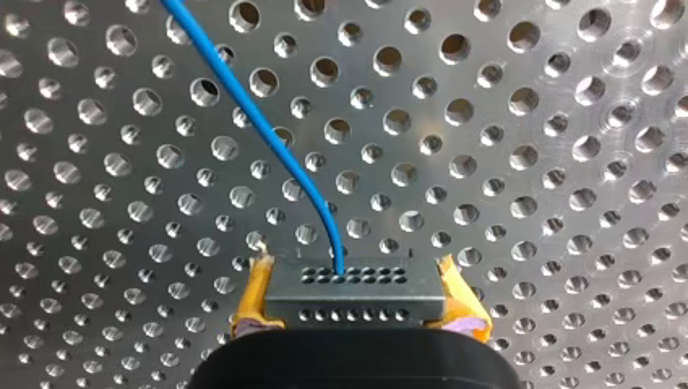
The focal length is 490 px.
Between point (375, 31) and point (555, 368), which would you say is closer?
point (375, 31)

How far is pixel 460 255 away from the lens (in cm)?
19.2

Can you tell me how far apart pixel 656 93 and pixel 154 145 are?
16.5 centimetres

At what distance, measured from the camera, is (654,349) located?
0.21 meters

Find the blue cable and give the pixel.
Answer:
(268, 135)

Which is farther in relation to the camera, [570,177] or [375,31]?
[570,177]

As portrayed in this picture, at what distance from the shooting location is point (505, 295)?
0.659 feet

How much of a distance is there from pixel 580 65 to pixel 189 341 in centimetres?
19.5

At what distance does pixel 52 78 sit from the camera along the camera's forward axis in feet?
0.53

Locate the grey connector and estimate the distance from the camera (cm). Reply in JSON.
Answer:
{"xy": [354, 305], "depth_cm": 11.2}

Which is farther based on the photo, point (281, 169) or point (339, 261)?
point (281, 169)

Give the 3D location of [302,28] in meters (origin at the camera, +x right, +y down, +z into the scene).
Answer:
(-0.013, -0.054, 0.148)

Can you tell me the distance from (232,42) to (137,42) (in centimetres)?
3.0

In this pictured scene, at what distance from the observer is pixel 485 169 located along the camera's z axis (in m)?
0.17

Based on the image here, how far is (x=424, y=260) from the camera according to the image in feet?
0.41

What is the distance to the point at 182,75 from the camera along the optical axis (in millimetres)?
157

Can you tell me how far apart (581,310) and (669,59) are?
0.10 metres

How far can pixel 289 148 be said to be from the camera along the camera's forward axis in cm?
17.0

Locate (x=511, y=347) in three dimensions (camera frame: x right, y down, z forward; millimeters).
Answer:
(73, 62, 216)
